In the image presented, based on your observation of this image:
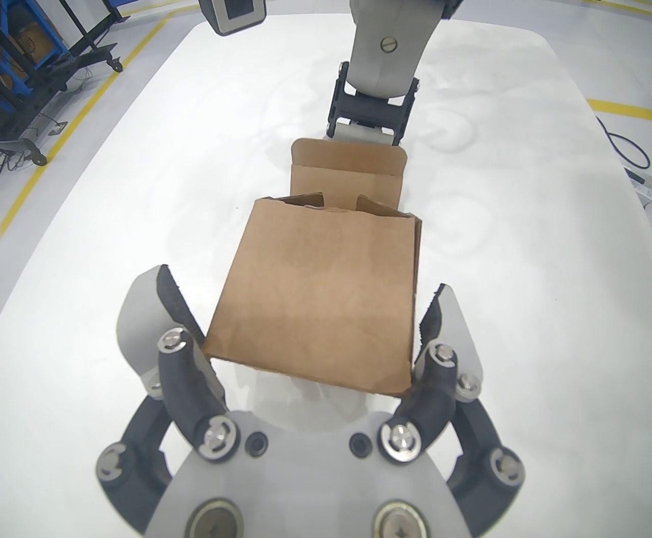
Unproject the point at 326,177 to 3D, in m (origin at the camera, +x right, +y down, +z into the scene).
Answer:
(0.009, -0.062, 0.156)

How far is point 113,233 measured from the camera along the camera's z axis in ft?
0.75

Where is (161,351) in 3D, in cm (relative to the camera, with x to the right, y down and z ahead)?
(-4.7, 2.4, 7.5)

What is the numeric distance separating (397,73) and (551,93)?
12.09 inches

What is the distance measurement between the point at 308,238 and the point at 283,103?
26.0 cm

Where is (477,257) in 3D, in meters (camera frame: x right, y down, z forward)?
(0.132, -0.013, 0.190)

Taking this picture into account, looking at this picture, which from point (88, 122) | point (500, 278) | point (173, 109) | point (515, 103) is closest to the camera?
point (500, 278)

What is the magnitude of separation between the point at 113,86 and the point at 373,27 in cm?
243.5

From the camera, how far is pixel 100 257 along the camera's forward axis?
0.22 meters

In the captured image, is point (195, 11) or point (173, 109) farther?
point (195, 11)

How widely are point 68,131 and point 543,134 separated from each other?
2337 mm

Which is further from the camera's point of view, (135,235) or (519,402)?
(135,235)

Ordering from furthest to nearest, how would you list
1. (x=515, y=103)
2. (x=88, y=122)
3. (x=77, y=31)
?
1. (x=77, y=31)
2. (x=88, y=122)
3. (x=515, y=103)

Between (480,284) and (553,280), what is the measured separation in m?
0.06

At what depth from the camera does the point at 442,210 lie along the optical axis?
8.31 inches

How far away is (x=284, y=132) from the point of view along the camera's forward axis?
266mm

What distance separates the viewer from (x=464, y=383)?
0.08 m

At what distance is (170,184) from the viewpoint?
9.76 inches

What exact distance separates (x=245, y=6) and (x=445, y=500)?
8.92 inches

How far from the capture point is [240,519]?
0.05m

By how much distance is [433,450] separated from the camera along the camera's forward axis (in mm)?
139

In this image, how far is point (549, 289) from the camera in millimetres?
175

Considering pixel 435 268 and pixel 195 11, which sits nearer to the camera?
pixel 435 268
